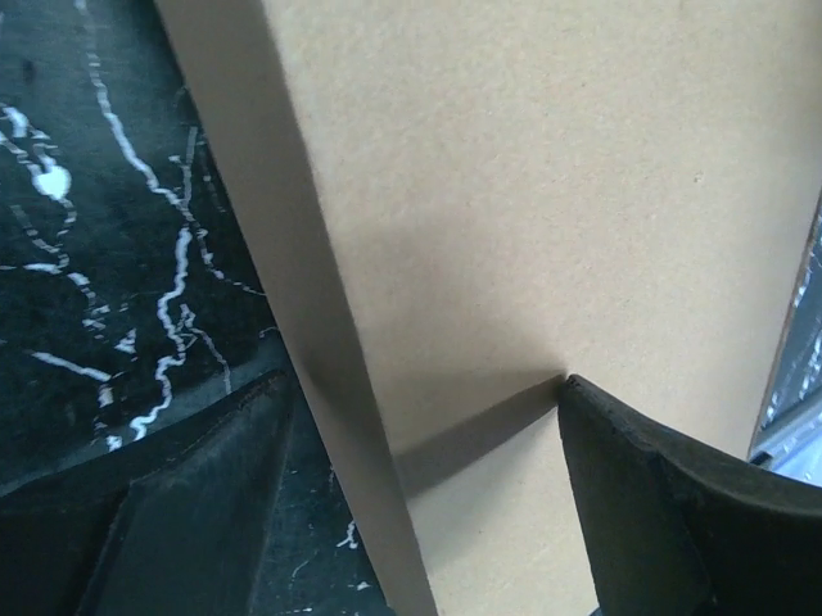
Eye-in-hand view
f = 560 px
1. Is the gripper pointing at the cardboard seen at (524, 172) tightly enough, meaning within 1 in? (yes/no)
no
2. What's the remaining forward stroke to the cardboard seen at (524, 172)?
11 mm
